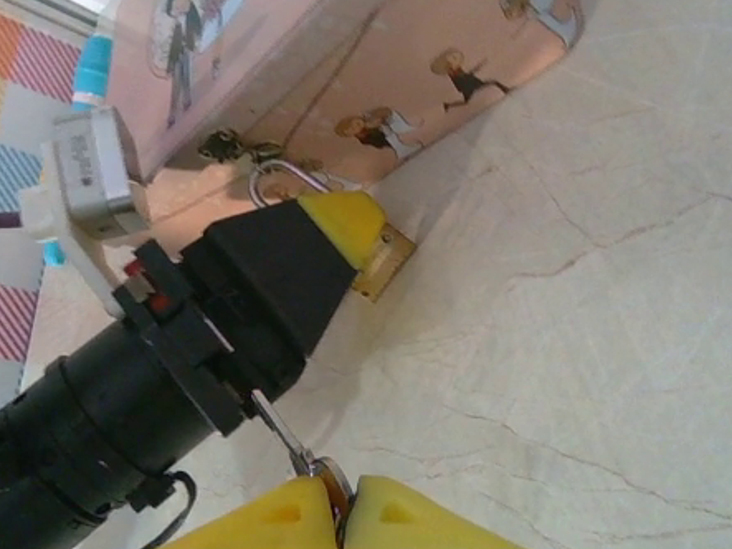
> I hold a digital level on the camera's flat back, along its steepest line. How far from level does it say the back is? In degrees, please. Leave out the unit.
51
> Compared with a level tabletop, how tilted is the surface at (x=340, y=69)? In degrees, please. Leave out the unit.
88
